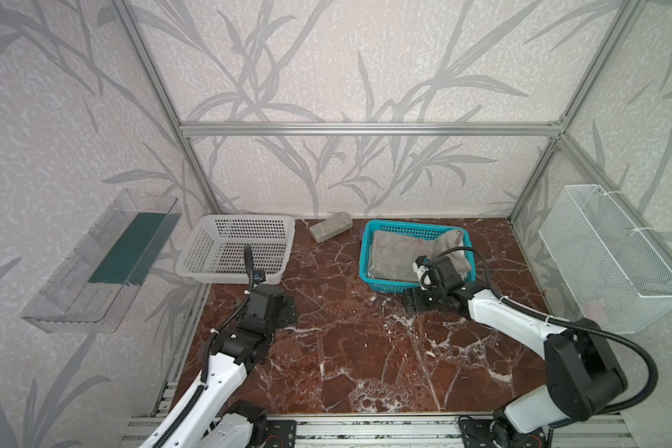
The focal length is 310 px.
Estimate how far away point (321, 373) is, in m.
0.862
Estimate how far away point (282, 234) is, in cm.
114.8
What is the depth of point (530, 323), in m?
0.518
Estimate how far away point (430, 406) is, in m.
0.805
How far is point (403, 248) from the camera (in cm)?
106.9
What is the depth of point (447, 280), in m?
0.720
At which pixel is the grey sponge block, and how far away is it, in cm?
(340, 222), 119.5 cm
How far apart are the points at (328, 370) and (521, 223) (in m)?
0.965
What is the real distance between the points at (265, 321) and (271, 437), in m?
0.358
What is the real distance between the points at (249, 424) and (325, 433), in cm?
22.7
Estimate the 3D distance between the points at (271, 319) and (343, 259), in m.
0.530
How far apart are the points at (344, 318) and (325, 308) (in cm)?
7.2
